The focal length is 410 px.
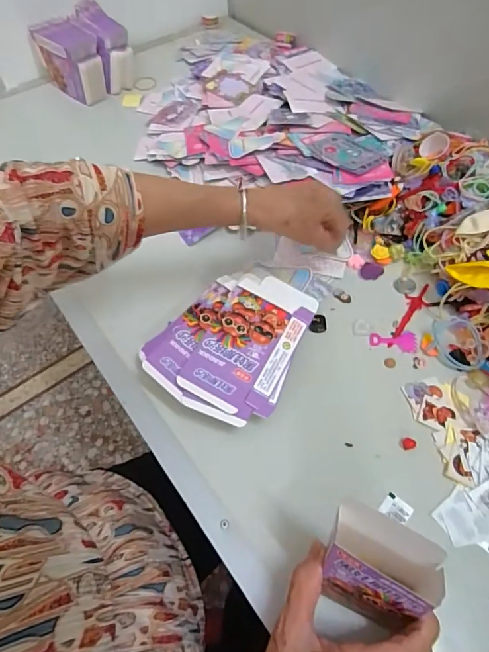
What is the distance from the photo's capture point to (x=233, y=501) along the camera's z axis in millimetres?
370

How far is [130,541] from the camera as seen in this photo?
373 millimetres

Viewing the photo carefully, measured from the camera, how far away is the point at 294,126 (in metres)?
0.594

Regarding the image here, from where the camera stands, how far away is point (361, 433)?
0.396 metres

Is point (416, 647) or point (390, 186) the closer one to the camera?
point (416, 647)

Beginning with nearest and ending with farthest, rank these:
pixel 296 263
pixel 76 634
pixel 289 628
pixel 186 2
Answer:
1. pixel 76 634
2. pixel 289 628
3. pixel 296 263
4. pixel 186 2

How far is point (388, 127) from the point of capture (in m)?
0.589

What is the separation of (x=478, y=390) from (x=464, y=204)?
21.8cm

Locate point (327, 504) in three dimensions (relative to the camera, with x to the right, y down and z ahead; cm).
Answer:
(7.3, 15.8, 36.3)

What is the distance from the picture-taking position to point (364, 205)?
0.529 metres

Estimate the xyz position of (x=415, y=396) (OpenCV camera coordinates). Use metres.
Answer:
(0.173, 0.071, 0.412)

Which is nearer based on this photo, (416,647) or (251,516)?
(416,647)

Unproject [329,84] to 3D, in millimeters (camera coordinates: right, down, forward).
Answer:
(149, -423, 716)

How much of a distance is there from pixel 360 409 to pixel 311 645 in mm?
200

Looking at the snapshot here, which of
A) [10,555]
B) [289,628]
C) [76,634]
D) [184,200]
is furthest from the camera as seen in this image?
[184,200]

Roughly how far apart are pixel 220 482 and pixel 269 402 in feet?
0.281

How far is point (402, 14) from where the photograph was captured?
1.657 feet

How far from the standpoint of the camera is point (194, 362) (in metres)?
0.396

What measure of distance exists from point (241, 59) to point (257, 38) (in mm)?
114

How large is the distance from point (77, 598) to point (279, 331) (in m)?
0.265

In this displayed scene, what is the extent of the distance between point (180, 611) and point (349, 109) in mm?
697

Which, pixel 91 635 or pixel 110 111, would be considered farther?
pixel 110 111

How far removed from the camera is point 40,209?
12.09 inches
